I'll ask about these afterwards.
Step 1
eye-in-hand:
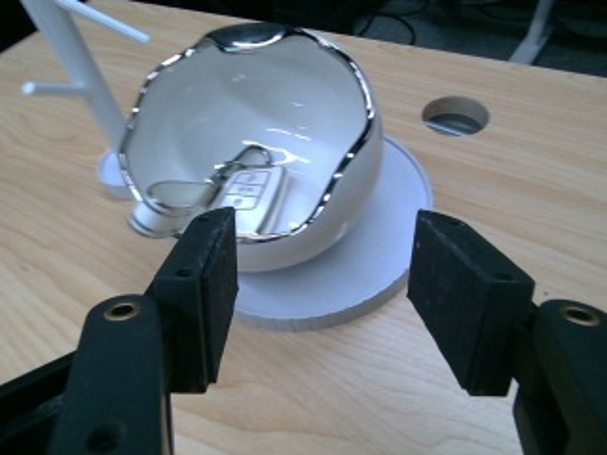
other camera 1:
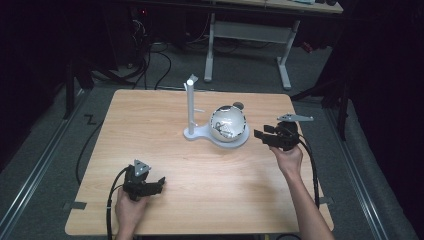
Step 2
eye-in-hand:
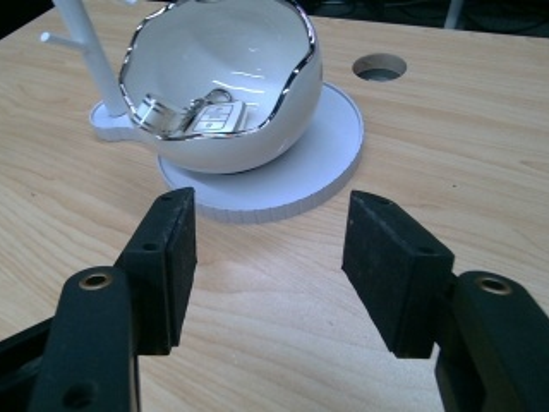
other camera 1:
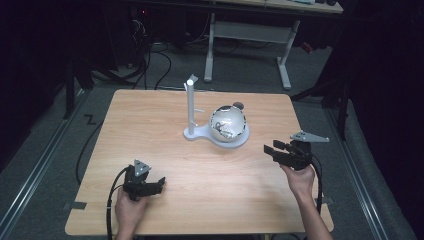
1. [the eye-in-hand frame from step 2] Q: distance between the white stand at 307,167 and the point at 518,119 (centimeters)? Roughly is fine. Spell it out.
seventeen centimetres
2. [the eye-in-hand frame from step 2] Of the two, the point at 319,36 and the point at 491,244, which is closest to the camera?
the point at 491,244
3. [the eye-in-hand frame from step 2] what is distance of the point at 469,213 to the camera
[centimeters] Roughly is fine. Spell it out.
twenty-five centimetres
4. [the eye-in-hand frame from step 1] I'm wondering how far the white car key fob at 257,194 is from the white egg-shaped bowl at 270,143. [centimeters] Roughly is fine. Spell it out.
four centimetres
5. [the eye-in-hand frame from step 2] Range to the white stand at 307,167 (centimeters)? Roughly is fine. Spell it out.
twenty-seven centimetres
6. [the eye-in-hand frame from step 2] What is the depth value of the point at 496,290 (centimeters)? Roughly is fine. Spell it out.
seven centimetres
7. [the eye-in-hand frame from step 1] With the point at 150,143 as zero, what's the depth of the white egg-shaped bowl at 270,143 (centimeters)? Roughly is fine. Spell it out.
four centimetres
